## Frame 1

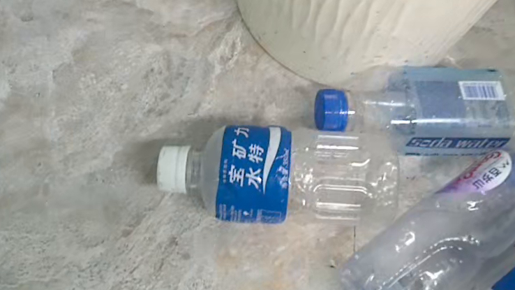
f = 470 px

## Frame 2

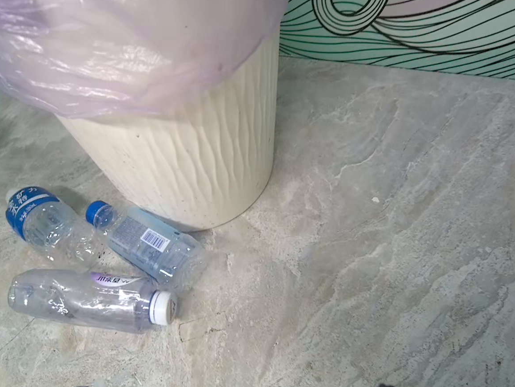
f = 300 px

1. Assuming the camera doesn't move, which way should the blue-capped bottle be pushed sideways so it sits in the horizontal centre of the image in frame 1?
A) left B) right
A)
